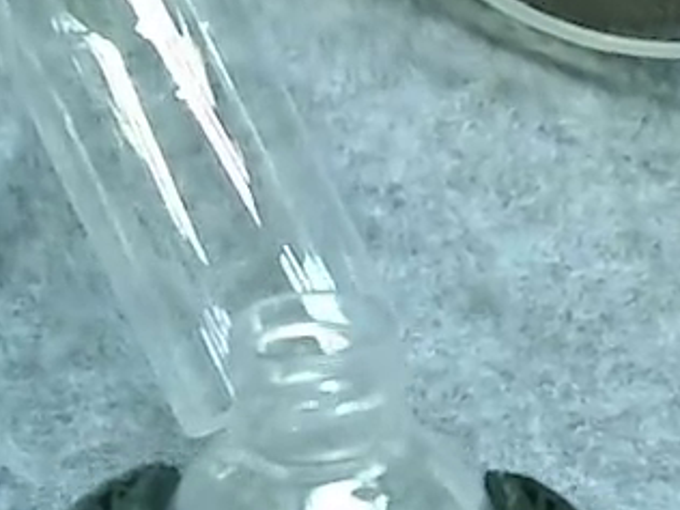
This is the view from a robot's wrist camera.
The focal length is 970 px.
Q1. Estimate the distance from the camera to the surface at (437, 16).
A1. about 20.1 centimeters

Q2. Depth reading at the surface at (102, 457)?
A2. about 18.1 centimeters

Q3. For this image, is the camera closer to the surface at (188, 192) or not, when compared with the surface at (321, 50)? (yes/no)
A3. yes

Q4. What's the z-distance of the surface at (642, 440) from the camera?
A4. about 19.1 centimeters

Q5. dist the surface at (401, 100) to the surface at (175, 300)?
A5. about 6.8 centimeters

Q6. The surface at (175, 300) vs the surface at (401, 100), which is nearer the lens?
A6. the surface at (175, 300)

